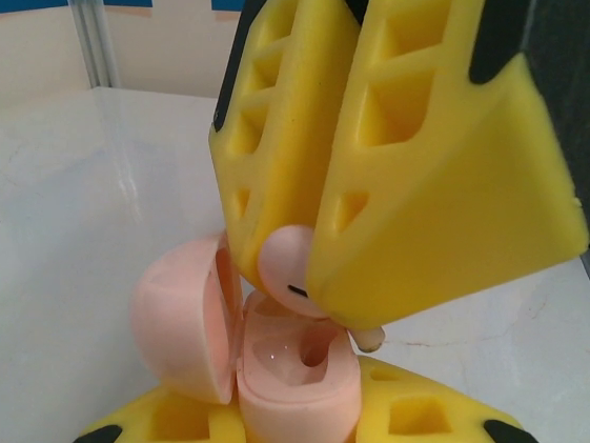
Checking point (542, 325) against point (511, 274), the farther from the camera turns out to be point (542, 325).
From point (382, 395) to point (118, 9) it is 82.3 cm.
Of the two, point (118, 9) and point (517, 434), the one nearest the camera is point (517, 434).
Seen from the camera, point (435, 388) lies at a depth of 7.3 cm.
